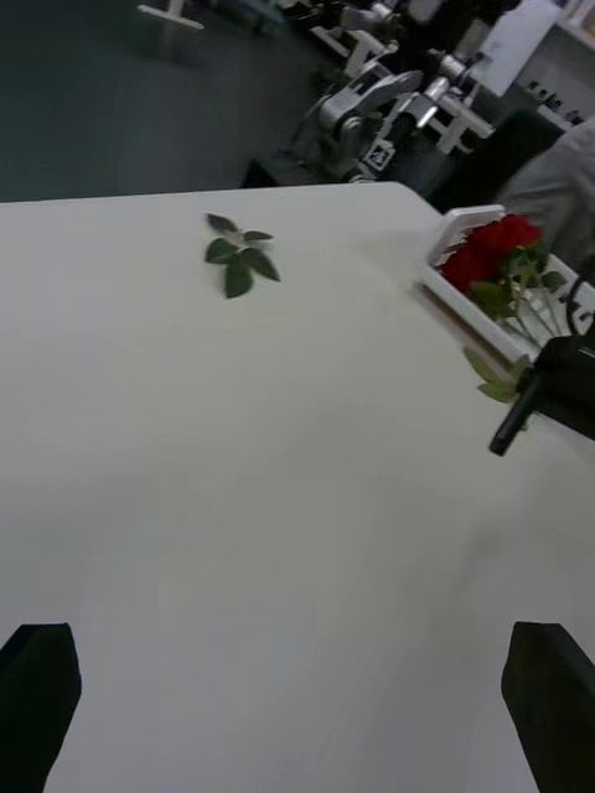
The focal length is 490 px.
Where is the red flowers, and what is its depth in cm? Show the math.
Position in the image: (493, 239)
Endpoints: (470, 230), (501, 263)
Apparent size = sqrt((501 - 470)^2 + (263 - 230)^2) = 45 px
Real size ≈ 7.9 cm
Distance = focal length * real size / apparent size = 490 * 7.9 / 45 = 86.0 cm
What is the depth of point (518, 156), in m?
1.399
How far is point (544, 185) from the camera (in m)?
1.115
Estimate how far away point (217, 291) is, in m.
0.529
